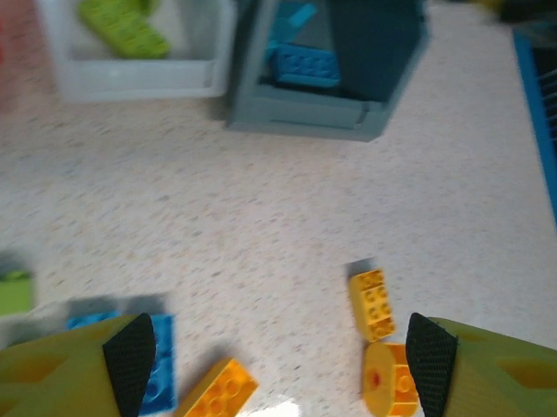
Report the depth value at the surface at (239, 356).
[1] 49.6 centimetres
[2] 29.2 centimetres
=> [2] 29.2 centimetres
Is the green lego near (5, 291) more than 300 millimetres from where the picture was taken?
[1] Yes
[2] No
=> [2] No
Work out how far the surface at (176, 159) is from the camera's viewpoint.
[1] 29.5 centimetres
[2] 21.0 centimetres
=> [1] 29.5 centimetres
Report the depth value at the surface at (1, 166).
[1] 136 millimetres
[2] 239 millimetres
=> [2] 239 millimetres
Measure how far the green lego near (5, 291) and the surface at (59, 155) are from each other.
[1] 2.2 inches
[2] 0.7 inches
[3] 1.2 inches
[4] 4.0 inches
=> [4] 4.0 inches
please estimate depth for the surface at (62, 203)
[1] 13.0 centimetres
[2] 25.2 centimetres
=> [2] 25.2 centimetres
